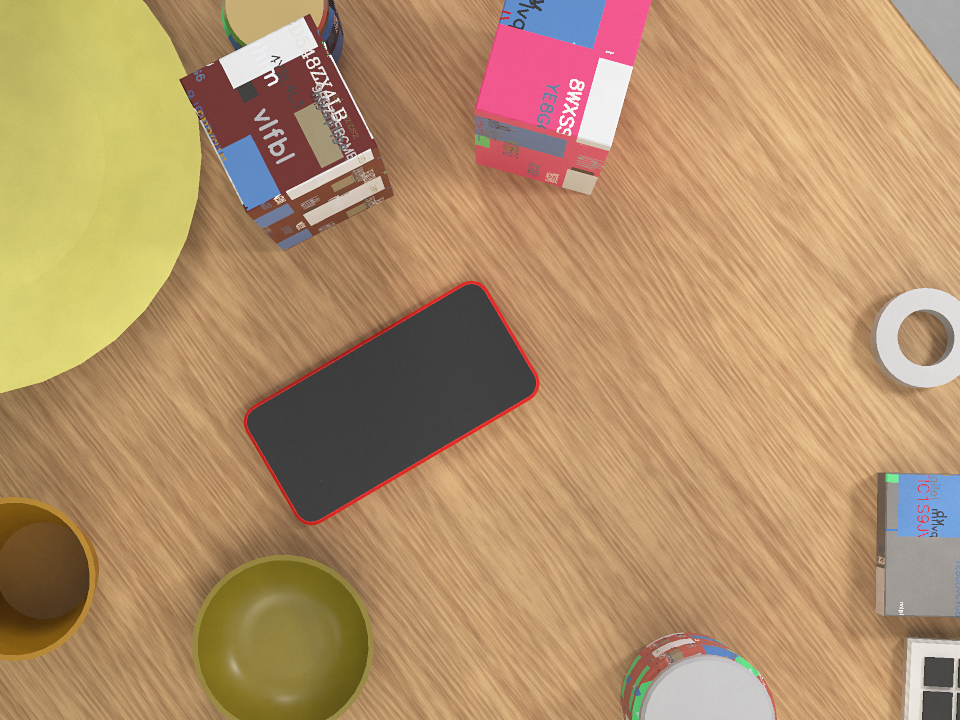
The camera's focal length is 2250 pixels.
Can you tell if the cup located at 41,578 is more than 0.5 m away from the camera?

yes

How far do you reckon the cup located at 41,578 is from the point at 184,94? Reply in plain English.

Straight line: 0.28 m.

How far is the bowl located at 283,641 to the point at 599,140? Reply in plain English.

They're about 0.37 m apart.

Find the distance between the box located at 289,134 and the camera. Reply in plain English.

About 1.08 m from the camera.

